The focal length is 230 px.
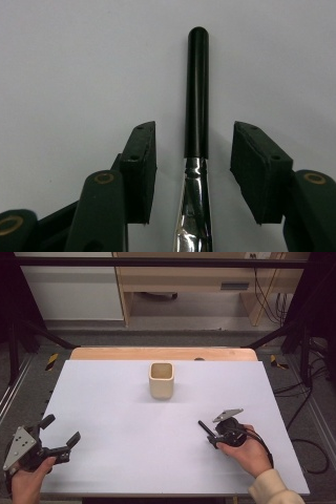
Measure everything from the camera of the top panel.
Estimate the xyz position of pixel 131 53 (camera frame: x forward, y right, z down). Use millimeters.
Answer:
(131, -21, -42)

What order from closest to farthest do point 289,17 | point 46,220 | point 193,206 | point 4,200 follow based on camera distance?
1. point 46,220
2. point 193,206
3. point 4,200
4. point 289,17

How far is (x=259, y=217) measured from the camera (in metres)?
0.073

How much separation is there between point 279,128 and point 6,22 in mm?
168

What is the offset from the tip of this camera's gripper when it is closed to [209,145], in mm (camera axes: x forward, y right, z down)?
(5, 9, 4)

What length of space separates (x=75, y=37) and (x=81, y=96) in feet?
0.123

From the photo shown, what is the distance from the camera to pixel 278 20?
136 mm

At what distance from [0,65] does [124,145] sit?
85 millimetres

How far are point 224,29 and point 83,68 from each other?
0.279 feet

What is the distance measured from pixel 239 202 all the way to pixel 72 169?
0.275 feet

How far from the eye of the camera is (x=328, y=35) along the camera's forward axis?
0.438 ft

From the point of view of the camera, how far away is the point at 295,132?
0.118 metres

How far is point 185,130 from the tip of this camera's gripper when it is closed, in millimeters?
6

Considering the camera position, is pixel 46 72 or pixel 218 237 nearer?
pixel 218 237

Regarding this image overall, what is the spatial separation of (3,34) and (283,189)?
0.164m

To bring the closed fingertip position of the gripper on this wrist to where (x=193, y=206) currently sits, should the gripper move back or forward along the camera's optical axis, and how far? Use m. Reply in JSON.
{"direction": "back", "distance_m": 0.026}

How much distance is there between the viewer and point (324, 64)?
0.128 metres

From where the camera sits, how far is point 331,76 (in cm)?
12.6

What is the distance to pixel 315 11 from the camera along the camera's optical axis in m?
0.138

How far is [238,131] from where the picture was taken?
0.086m

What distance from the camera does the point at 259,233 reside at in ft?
0.348

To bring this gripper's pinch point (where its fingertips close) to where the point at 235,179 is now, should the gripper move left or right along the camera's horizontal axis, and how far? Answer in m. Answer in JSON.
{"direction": "right", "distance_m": 0.019}

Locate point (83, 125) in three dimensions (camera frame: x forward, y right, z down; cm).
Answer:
(12.0, -4.4, 0.0)

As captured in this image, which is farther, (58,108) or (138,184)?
(58,108)

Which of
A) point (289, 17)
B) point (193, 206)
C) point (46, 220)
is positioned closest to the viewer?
point (46, 220)

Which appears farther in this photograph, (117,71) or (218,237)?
(117,71)

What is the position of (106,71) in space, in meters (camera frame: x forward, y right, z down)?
(0.128, -0.034, -0.030)
